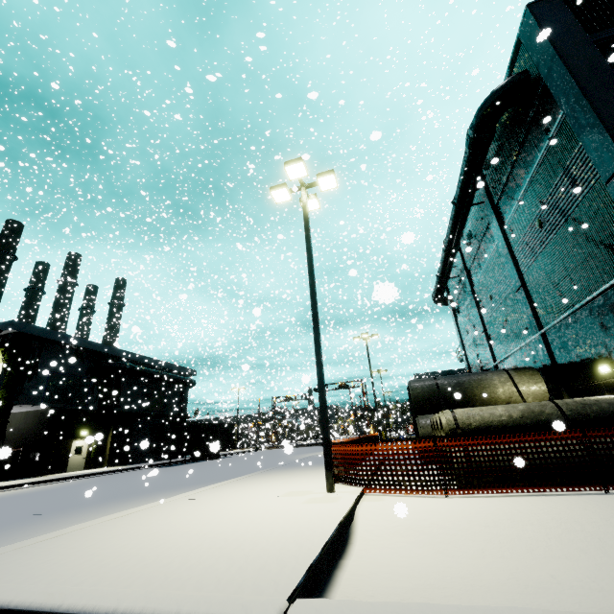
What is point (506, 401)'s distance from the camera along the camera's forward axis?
13.5m

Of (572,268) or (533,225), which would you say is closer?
(572,268)

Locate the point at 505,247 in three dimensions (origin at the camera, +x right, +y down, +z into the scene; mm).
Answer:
(10567, -3147, 16375)

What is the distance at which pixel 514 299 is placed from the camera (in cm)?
1686

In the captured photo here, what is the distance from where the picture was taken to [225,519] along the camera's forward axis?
5.72 m

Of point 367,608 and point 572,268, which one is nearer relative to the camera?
point 367,608

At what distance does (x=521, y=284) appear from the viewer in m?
15.3

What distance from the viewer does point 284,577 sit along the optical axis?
3.17 metres

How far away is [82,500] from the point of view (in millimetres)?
11469

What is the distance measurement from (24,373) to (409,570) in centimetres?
2956

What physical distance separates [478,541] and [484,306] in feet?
67.2

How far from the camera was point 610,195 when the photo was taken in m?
9.09

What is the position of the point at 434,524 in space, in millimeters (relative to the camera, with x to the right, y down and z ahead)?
(2174, 3716, 5250)

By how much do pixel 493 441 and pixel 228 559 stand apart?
237 inches

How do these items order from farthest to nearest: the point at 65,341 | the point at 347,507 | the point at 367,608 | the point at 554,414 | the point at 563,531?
the point at 65,341
the point at 554,414
the point at 347,507
the point at 563,531
the point at 367,608

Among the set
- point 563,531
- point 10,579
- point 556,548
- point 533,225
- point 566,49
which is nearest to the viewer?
point 10,579

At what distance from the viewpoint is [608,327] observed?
10.1 meters

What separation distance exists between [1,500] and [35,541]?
12.7 m

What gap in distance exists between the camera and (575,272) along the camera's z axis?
37.2 ft

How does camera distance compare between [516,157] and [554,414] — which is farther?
[516,157]

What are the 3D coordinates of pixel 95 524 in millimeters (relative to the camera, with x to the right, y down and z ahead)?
(-4242, 4357, 6156)

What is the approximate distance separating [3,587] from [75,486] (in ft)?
56.3

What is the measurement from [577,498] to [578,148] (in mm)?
10497
